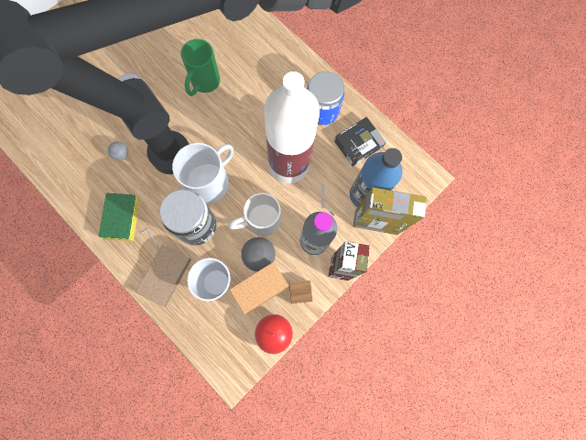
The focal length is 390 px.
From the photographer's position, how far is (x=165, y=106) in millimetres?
862

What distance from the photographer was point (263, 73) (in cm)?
88.9

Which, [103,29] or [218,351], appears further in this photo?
[218,351]

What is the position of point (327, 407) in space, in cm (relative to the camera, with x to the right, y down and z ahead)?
(11.5, 62.8, 130.6)

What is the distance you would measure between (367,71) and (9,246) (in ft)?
4.967

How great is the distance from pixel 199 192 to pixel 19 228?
1.058m

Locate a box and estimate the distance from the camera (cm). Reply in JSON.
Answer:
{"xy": [163, 276], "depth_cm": 75.5}

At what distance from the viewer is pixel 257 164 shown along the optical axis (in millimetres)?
838

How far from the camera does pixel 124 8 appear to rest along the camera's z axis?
18.52 inches

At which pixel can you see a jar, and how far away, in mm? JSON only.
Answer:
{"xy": [188, 217], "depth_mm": 677}

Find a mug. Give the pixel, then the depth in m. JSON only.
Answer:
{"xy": [202, 170], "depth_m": 0.827}

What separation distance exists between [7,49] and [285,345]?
0.574m

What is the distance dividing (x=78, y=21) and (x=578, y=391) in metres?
1.727

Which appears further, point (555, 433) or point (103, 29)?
point (555, 433)

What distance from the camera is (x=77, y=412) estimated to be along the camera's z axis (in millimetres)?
1279

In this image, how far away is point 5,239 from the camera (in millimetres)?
1401

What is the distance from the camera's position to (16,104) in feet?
2.797

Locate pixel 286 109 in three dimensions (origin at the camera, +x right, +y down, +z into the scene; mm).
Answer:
(-10, -162, 571)

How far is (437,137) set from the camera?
1.545 m

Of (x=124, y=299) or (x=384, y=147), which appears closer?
(x=384, y=147)
